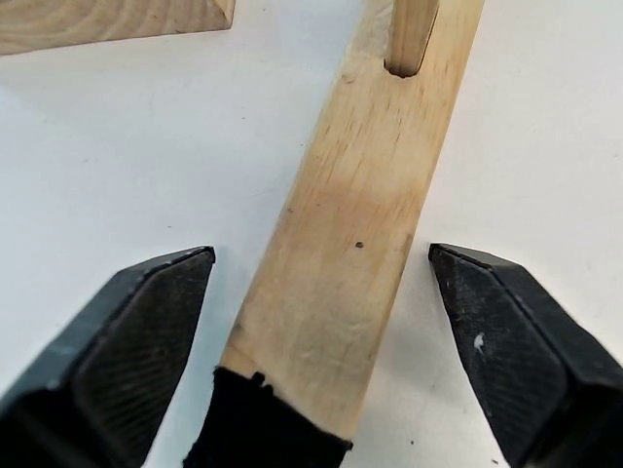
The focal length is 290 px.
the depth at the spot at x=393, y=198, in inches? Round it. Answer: About 4 in.
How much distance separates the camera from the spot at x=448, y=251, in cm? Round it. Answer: About 9 cm.
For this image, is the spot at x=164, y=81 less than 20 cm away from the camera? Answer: Yes.
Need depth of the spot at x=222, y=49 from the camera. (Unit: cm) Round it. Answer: About 13 cm.
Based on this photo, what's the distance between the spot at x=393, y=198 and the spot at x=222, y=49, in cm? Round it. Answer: About 10 cm.
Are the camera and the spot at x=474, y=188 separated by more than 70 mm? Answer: Yes.
